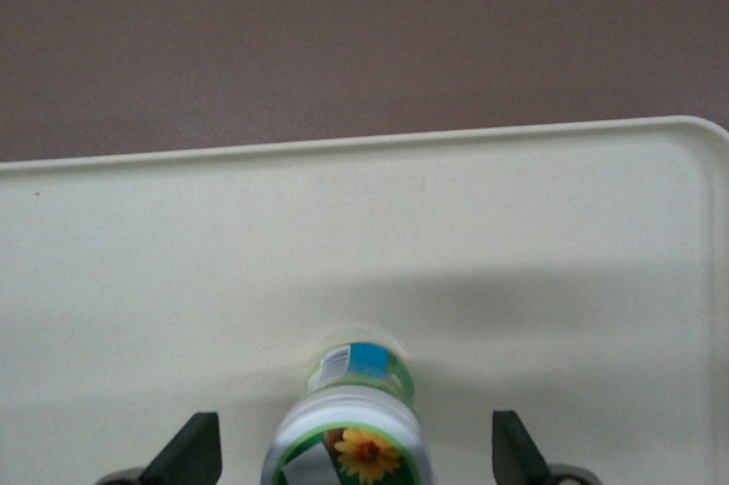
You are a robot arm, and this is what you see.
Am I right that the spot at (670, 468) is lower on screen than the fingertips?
yes
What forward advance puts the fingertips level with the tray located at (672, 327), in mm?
73
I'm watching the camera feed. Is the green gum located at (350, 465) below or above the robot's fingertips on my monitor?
below
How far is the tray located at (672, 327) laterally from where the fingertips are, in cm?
right 14.9
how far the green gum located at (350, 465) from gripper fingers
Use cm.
1.8
